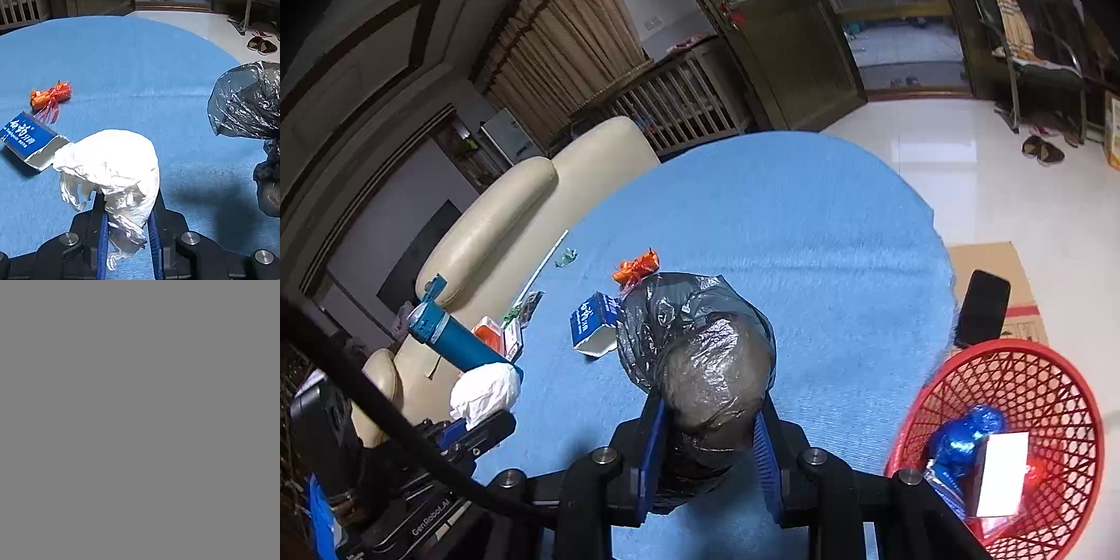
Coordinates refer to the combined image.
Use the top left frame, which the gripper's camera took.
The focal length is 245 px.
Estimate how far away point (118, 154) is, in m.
0.10
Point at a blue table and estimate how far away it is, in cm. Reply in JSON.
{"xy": [125, 64], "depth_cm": 47.6}
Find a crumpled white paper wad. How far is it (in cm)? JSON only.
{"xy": [113, 163], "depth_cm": 9.9}
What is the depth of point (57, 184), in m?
0.29
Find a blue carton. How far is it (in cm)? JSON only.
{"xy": [30, 141], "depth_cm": 27.7}
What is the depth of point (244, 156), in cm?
30.1
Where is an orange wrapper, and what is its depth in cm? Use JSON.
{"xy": [50, 98], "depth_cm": 36.5}
